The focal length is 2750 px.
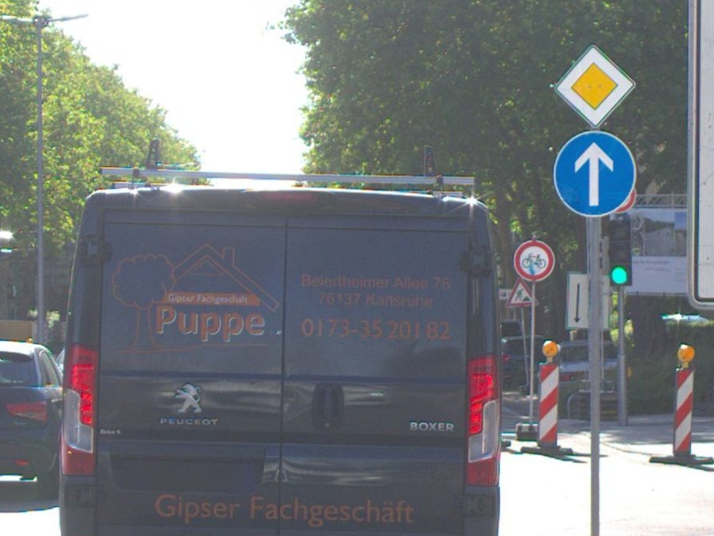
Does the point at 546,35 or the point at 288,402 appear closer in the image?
the point at 288,402

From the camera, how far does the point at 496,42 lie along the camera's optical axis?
63.4 metres

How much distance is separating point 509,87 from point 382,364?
52.7 metres

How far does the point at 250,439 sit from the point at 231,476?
0.19 metres

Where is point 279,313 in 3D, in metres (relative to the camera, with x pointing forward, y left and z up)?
(12.25, 0.35, -0.20)

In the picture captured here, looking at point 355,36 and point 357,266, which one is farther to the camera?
point 355,36

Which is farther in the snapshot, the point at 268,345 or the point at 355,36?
the point at 355,36

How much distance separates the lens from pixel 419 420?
12180 millimetres

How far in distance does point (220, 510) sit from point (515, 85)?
52.9 m

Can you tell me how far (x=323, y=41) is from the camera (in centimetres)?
6376

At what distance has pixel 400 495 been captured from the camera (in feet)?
40.0

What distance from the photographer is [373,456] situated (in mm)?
12187

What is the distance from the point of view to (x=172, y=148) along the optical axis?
12.6 metres

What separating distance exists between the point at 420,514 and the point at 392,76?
2010 inches

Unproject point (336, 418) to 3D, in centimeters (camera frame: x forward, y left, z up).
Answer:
(1220, 9, -66)

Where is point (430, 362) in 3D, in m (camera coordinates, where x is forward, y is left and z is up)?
(12.21, -0.33, -0.41)

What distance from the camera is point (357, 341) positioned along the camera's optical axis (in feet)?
40.0

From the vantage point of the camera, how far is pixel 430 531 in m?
12.2

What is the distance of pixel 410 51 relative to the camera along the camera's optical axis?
64.2 meters

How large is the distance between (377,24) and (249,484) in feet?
172

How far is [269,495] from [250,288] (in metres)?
0.91
